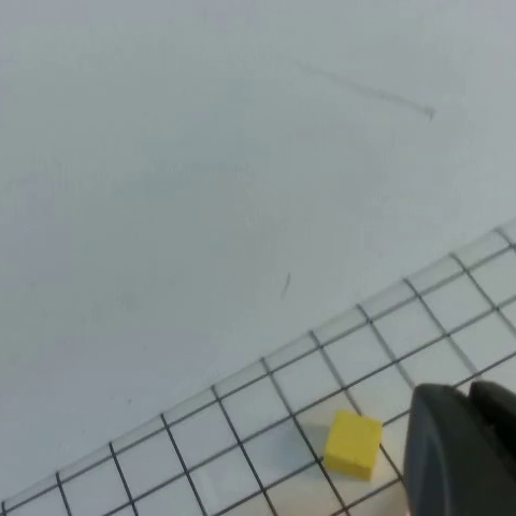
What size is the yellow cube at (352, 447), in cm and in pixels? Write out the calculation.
Physical size ≈ 4.8 cm
Edge pixels: (345, 474), (362, 414)
Apparent size = √((362 − 345)² + (474 − 414)²) = 62 px
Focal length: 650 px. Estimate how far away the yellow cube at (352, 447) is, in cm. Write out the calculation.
Distance = focal length × physical size ÷ apparent size = 650 × 4.8 ÷ 62 = 50.3 cm
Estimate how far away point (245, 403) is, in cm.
56.4
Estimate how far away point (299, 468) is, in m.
0.528
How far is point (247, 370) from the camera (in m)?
0.573
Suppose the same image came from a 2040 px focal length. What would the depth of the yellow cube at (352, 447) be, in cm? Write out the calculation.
Distance = focal length × physical size ÷ apparent size = 2040 × 4.8 ÷ 62 = 157.9 cm
